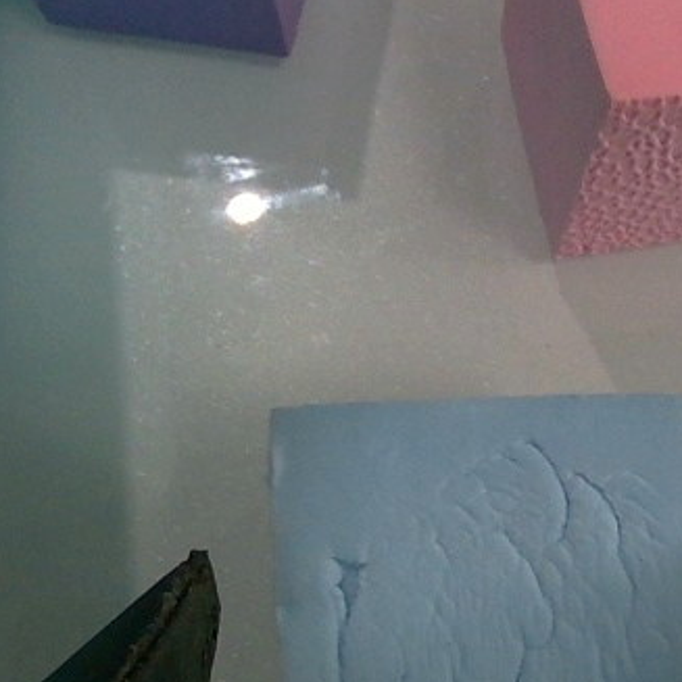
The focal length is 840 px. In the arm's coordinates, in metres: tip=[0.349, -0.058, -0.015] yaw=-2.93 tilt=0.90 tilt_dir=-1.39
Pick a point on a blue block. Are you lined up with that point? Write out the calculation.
Blue block: at (493, 572)
Going straight down, the gripper lands at: (521, 555)
Offset right in the picture: about -0.004 m
Offset up in the picture: about -0.002 m
Picture right, in the arm's axes = (cos(yaw), sin(yaw)) = (cos(-2.93), sin(-2.93)) = (-0.978, -0.210)
Picture up, in the arm's axes = (-sin(yaw), cos(yaw)) = (0.210, -0.978)
Move = offset right * picture right + offset up * picture up = -0.004 * (-0.978, -0.210) + (-0.002) * (0.210, -0.978) = (0.003, 0.003) m
Goal = tip + move = (0.349, -0.058) + (0.003, 0.003) = (0.352, -0.055) m
Length of the move = sqrt(0.003^2 + 0.003^2) = 0.004 m
Lined up (within 0.02 m)? 0.004 < 0.02, so yes
